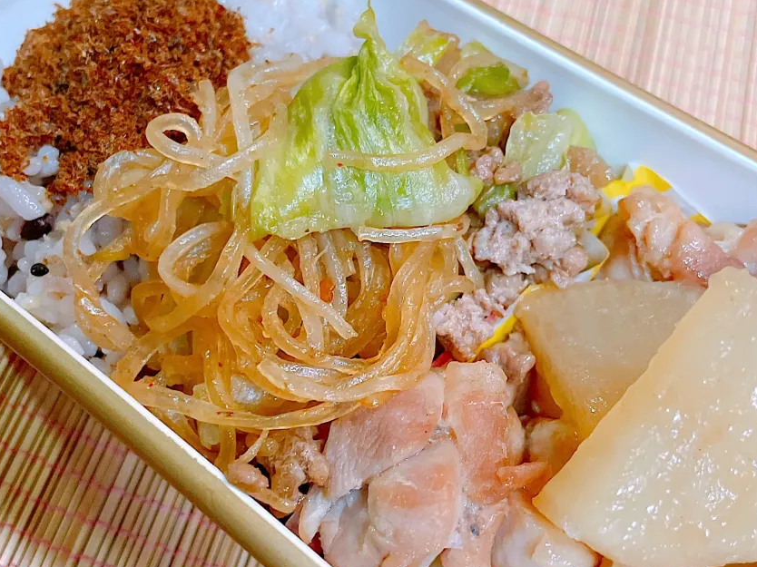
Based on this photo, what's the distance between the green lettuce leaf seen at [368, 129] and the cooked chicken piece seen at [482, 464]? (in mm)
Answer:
65 millimetres
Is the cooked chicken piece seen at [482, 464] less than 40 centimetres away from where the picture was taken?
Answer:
Yes
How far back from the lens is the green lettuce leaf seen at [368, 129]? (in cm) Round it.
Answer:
20 centimetres
